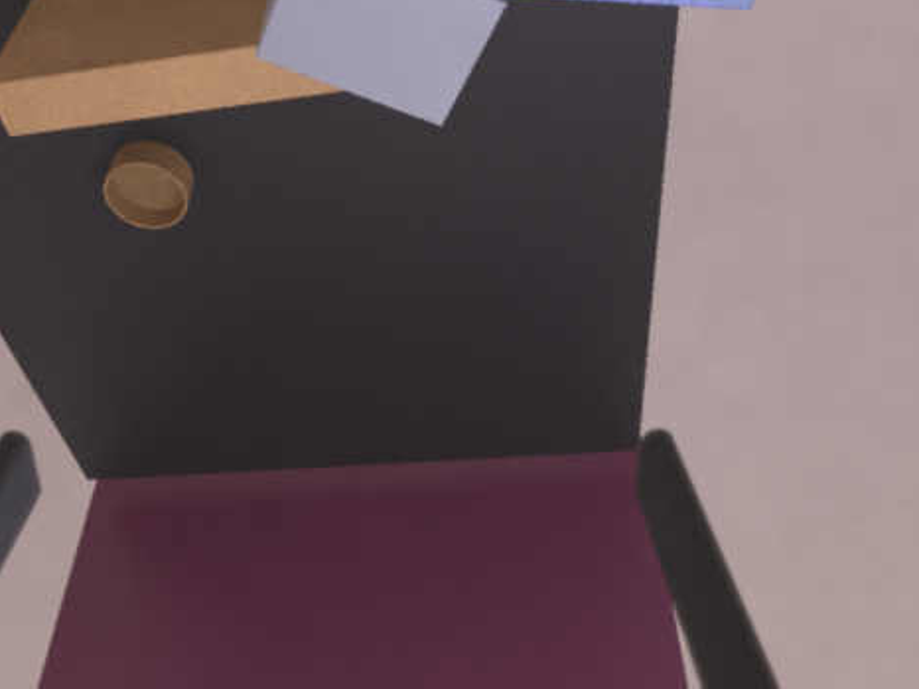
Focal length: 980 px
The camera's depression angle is 43 degrees.
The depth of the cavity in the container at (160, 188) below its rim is 0.7in.
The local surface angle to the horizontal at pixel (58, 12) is 90 degrees.
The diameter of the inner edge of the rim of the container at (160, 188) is 2.0in.
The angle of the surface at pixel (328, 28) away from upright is 90 degrees.
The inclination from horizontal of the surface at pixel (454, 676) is 90 degrees.
